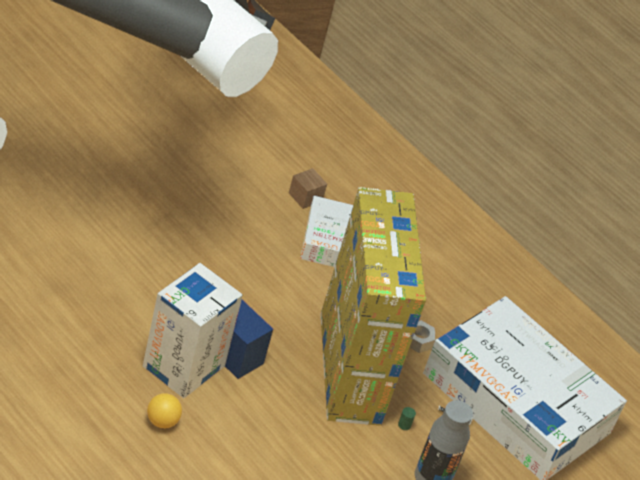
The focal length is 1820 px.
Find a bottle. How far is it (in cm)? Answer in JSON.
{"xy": [445, 443], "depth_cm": 193.6}
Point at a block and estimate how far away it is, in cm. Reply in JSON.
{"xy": [307, 187], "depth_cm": 224.7}
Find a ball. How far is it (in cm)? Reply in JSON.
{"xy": [164, 410], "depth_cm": 195.2}
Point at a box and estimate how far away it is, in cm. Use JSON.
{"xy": [524, 387], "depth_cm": 204.5}
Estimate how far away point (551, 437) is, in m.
2.001
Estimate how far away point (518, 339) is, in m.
2.096
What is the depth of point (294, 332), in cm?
211.6
